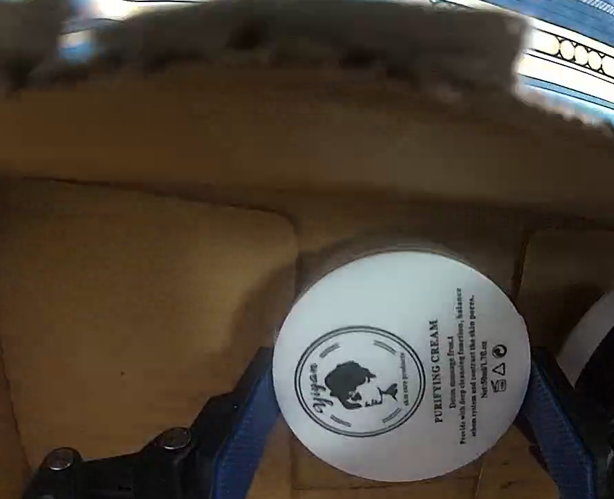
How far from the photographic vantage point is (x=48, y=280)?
13.2 cm

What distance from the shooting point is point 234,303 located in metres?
0.137

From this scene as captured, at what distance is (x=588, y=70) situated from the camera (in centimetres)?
12.8

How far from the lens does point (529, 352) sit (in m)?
0.103

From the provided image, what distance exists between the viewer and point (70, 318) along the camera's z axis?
0.134 meters

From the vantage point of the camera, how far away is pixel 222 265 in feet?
0.442

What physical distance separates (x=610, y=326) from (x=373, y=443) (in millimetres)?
81

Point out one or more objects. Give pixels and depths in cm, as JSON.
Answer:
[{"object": "cardboard box", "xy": [135, 296], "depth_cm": 13.4}, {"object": "white round cream jar", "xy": [401, 372], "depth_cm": 10.4}]

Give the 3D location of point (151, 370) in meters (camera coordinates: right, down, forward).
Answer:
(-0.056, 0.041, 0.138)

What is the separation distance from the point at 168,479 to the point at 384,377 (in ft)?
0.195

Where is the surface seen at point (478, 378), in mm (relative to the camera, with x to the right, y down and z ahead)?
(45, 35, 104)

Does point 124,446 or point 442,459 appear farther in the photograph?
point 124,446

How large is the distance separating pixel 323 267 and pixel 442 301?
0.147 ft

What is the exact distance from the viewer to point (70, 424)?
0.139m

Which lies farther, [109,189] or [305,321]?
[109,189]

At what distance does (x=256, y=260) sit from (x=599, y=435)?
0.108 meters

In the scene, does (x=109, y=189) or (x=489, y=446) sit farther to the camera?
(x=109, y=189)

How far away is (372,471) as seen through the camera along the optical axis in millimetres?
108
